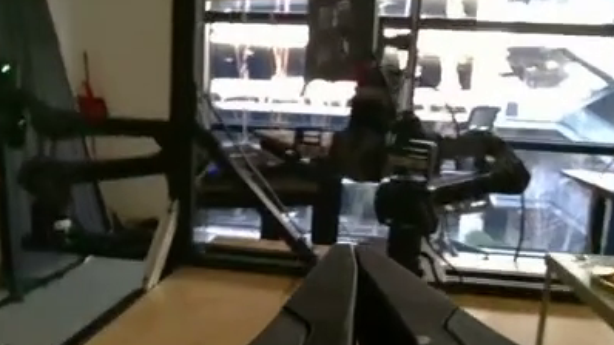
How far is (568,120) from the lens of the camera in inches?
136.62

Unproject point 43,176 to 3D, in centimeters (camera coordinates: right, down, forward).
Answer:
(-42.8, 0.7, 81.7)

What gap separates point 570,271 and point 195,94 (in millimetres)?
569

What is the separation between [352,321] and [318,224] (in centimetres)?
123.9

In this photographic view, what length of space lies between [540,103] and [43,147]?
11.195 feet

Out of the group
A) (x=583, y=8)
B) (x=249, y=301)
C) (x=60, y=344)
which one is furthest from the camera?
(x=583, y=8)

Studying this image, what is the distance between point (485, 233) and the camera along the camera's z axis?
11.389 feet

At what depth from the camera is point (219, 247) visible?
86.2 cm

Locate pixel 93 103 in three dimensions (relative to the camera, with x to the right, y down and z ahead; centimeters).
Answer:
(-153.7, -49.4, 361.7)

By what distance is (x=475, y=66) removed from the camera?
3.565 metres

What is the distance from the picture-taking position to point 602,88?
11.226 feet

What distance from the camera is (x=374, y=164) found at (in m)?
0.621

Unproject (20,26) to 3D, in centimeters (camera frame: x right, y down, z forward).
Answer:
(-160.4, -81.7, 281.2)

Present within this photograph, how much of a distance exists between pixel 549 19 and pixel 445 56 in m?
0.749

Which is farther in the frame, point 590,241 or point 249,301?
point 590,241

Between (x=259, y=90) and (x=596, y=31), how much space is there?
238.0 centimetres

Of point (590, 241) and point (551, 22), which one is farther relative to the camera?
point (551, 22)

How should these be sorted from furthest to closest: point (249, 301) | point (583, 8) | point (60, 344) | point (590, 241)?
point (583, 8) > point (590, 241) > point (249, 301) > point (60, 344)

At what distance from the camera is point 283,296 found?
716mm

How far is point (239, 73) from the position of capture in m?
3.704

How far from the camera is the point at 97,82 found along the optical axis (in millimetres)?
3608

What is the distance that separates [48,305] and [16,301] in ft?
0.658

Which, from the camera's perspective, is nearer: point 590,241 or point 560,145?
point 590,241
